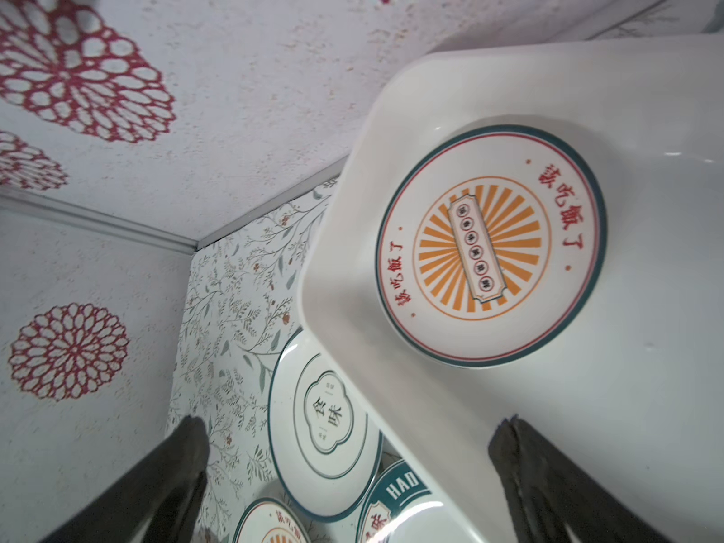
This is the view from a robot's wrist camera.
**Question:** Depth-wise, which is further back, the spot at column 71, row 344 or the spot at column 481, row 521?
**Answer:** The spot at column 71, row 344

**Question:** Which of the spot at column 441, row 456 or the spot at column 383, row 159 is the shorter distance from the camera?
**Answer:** The spot at column 441, row 456

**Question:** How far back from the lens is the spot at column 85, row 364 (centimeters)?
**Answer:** Approximately 59.9 cm

